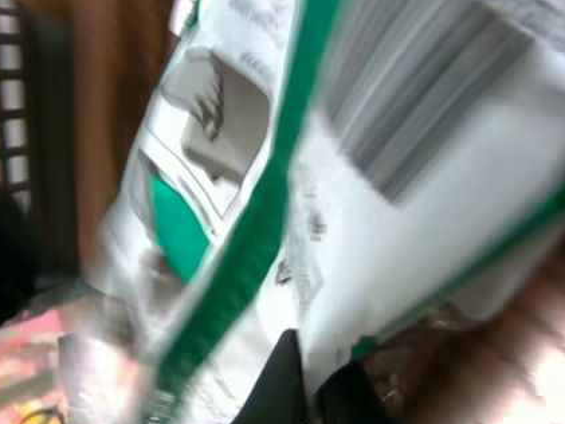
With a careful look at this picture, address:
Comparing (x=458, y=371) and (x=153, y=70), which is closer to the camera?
(x=458, y=371)

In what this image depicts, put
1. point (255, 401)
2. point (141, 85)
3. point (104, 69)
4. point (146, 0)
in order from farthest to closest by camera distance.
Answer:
point (104, 69)
point (141, 85)
point (146, 0)
point (255, 401)

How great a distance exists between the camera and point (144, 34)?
0.274 metres

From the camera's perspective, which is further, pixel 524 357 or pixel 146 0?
pixel 146 0

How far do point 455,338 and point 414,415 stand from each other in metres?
0.032

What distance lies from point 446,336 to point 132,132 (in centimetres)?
26.1

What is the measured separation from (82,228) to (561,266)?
18.65 inches

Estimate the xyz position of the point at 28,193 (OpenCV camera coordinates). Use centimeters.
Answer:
(-25.7, -1.9, 45.3)

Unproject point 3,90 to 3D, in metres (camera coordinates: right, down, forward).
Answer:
(-0.256, -0.112, 0.409)

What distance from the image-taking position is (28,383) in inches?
42.53

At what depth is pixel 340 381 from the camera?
6.9 cm

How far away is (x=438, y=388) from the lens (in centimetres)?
12.3

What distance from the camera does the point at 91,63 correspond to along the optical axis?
375mm

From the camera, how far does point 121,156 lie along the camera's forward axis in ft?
1.107

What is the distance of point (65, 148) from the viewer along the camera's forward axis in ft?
1.511

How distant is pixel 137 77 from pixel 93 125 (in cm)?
12.6

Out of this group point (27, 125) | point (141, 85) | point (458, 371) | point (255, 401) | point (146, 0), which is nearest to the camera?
point (255, 401)

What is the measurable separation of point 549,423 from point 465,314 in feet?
0.100

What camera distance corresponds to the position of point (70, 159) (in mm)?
467

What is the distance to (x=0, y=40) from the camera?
0.397 metres

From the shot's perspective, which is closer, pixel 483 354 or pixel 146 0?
pixel 483 354

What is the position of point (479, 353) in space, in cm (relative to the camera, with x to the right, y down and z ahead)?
(5.2, 3.7, 11.1)

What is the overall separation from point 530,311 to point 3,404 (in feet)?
4.219
